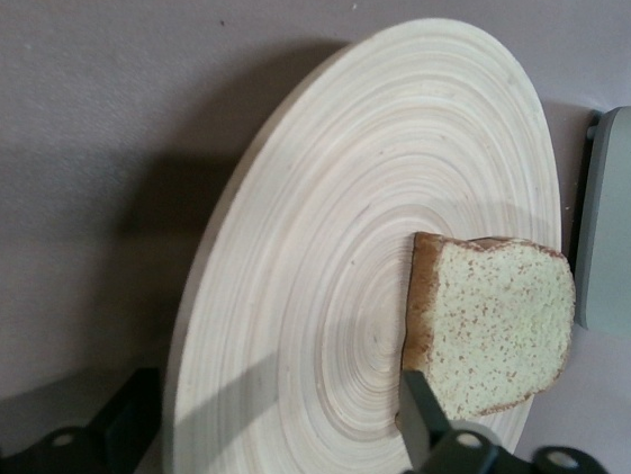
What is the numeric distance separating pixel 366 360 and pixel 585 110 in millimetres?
399

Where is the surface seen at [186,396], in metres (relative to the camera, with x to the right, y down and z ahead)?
(-0.037, 0.046, 0.124)

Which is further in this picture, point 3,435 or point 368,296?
point 368,296

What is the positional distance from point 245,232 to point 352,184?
0.066 metres

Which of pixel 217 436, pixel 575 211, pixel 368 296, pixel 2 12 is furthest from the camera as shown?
pixel 575 211

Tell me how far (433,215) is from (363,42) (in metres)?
0.119

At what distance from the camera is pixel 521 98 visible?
254 millimetres

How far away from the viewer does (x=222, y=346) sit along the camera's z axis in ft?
0.454

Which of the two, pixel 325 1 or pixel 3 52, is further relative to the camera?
pixel 325 1

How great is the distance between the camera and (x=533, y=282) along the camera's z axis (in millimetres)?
284

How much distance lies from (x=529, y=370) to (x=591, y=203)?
0.253 meters

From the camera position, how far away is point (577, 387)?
1.896ft

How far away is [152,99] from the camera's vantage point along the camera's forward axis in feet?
0.482

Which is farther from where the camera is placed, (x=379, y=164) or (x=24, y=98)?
(x=379, y=164)

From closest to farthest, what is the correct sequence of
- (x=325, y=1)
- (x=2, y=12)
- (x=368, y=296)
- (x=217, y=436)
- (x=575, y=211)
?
1. (x=2, y=12)
2. (x=217, y=436)
3. (x=325, y=1)
4. (x=368, y=296)
5. (x=575, y=211)

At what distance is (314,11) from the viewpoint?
0.624 feet

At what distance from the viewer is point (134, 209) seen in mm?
147

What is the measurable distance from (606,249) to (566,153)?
0.353ft

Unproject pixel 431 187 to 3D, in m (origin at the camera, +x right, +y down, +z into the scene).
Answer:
(0.062, -0.027, 0.235)

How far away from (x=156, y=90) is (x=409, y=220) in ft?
0.459

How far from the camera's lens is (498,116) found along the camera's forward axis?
249 mm

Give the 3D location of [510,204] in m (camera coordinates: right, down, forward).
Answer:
(0.129, -0.022, 0.291)

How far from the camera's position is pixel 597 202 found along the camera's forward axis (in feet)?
1.481
